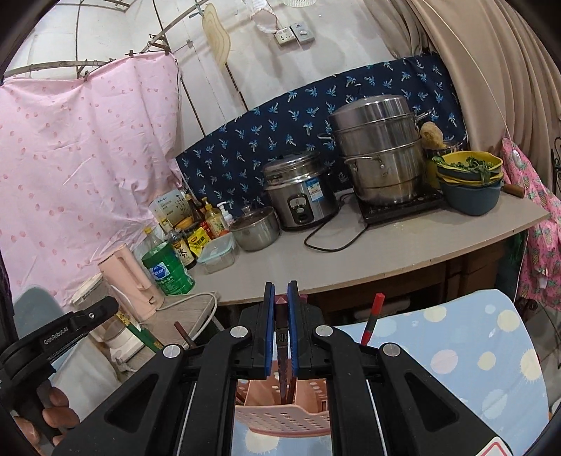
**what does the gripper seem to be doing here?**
handling sticks or utensils at a pink holder

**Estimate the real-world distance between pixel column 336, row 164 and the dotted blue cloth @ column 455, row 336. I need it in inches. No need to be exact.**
33 in

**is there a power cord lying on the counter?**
yes, a black one

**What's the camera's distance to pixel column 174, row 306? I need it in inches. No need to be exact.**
23 in

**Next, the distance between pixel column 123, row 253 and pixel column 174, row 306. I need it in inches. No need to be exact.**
9 in

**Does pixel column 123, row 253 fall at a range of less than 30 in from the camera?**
Yes

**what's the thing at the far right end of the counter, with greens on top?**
a stack of bowls or basins

